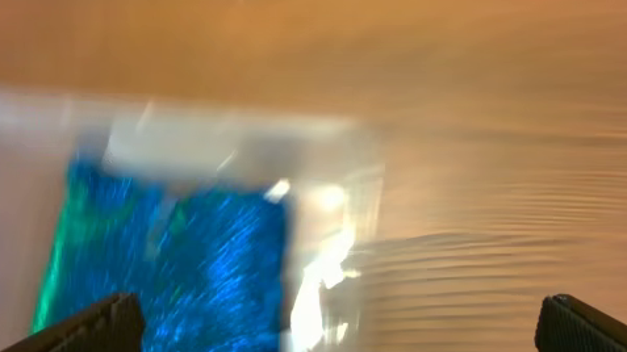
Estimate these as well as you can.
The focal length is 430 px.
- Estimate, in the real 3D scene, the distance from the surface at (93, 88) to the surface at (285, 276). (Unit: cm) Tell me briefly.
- Just about 26.6 centimetres.
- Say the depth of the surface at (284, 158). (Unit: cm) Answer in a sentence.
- The surface at (284, 158) sits about 38.9 centimetres away.
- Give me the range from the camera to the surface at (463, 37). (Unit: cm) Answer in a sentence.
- I'd estimate 39.5 centimetres.
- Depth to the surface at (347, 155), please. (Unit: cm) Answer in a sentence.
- The depth is 38.3 centimetres.
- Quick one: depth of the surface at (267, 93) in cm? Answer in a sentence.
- The depth is 40.6 centimetres.
